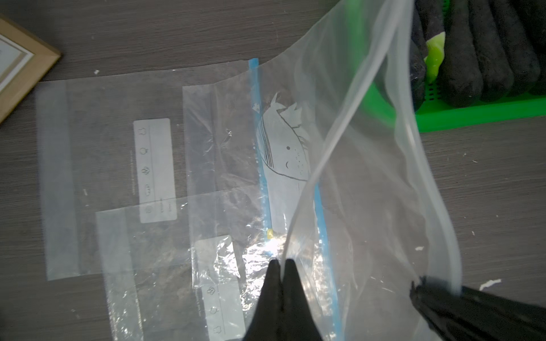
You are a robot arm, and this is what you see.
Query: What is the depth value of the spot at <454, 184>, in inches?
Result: 11.0 in
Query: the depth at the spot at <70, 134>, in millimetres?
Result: 266 mm
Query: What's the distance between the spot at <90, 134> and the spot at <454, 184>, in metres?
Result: 0.527 m
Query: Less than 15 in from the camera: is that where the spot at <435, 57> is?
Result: yes
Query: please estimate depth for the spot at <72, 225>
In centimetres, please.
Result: 26.1 cm
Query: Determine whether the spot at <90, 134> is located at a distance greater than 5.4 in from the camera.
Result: yes
